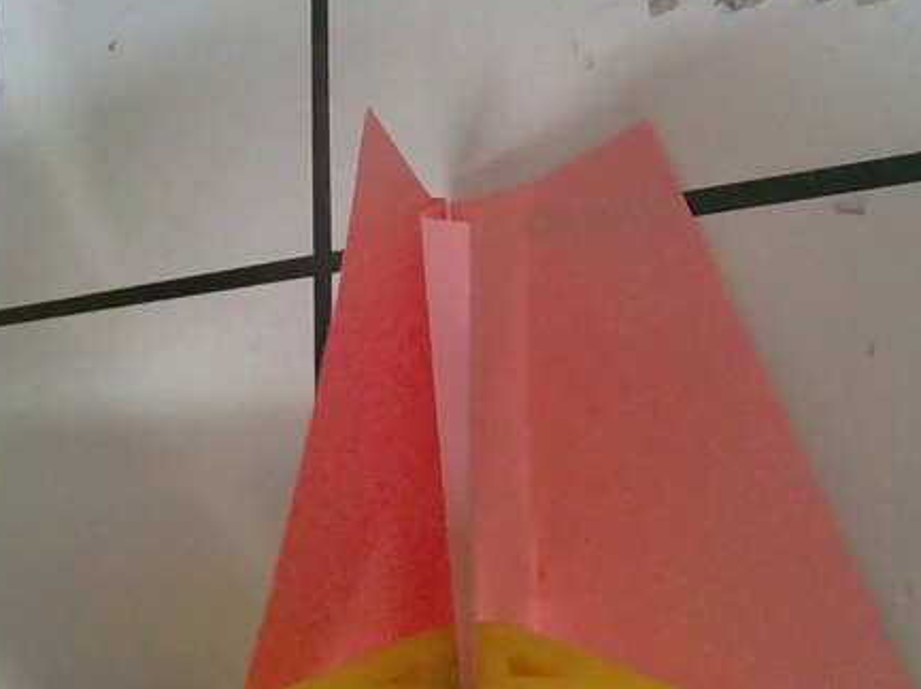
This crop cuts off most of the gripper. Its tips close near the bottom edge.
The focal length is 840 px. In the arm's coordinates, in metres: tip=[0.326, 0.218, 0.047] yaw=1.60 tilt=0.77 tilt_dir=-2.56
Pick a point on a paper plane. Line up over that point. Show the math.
Paper plane: pixel (617, 477)
Going straight down, the gripper lands at: (577, 626)
Gap right in the picture ≈ 0.008 m
Gap up in the picture ≈ 0.021 m
Picture right, in the arm's axes = (cos(yaw), sin(yaw)) = (cos(1.60), sin(1.60)) = (-0.029, 1.000)
Picture up, in the arm's axes = (-sin(yaw), cos(yaw)) = (-1.000, -0.029)
Move = gap right · picture right + gap up · picture up = 0.008 · (-0.029, 1.000) + 0.021 · (-1.000, -0.029) = (-0.021, 0.007) m
Goal = tip + move = (0.326, 0.218) + (-0.021, 0.007) = (0.305, 0.225) m
Length of the move = √((-0.021)² + 0.007²) = 0.022 m
Lined up before moving (within 0.02 m)? 0.022 ≥ 0.02, so no
